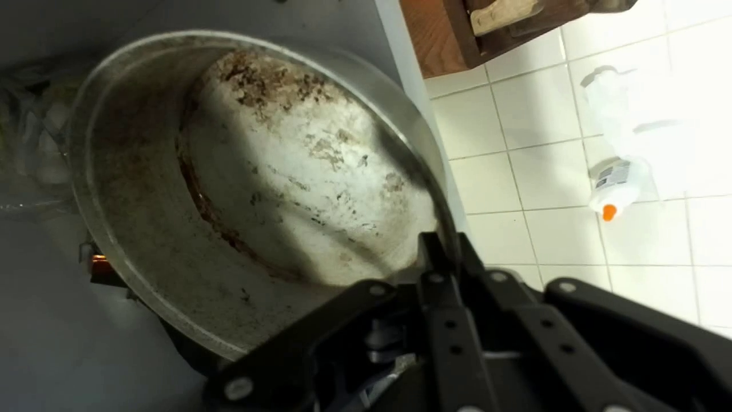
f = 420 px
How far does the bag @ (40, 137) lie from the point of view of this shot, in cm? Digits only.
24.3
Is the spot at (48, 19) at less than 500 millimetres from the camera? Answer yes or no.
yes
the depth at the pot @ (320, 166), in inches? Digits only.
7.7
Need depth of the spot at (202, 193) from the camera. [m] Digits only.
0.218
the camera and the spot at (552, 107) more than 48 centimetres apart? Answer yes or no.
yes
